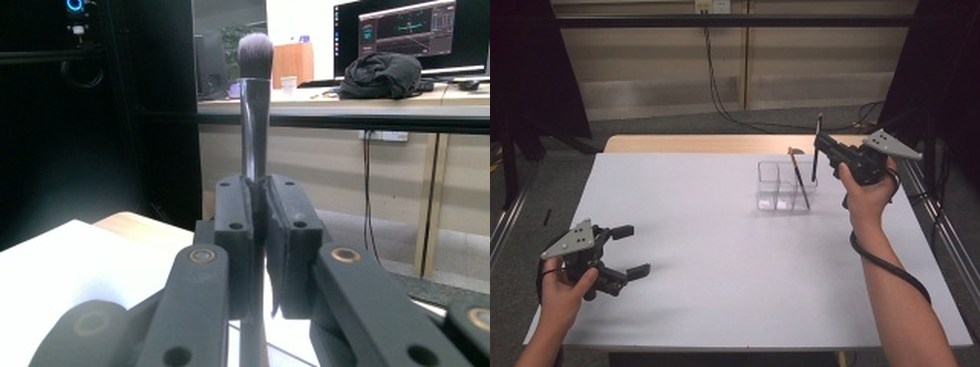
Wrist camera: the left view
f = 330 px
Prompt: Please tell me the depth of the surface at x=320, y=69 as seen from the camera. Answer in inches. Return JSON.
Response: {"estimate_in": 106.1}

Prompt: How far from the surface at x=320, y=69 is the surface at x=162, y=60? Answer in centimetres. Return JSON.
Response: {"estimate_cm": 169.4}

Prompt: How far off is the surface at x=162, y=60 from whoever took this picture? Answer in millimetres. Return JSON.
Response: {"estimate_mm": 1344}

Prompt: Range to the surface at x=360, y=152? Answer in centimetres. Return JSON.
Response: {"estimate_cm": 136.1}

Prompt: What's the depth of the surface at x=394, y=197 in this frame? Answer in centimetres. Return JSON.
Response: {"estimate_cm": 136.1}

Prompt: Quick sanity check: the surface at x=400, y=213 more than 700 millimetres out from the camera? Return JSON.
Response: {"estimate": true}

